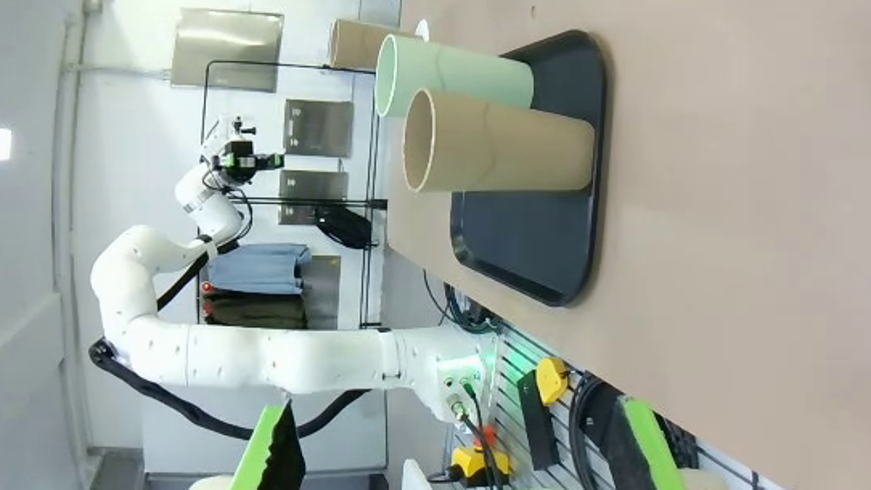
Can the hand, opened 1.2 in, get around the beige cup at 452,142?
nope
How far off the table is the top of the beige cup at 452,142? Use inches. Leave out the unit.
6.3
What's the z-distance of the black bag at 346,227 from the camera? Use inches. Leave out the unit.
164.7
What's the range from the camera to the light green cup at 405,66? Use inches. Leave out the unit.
21.4
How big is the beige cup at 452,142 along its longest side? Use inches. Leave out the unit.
6.6
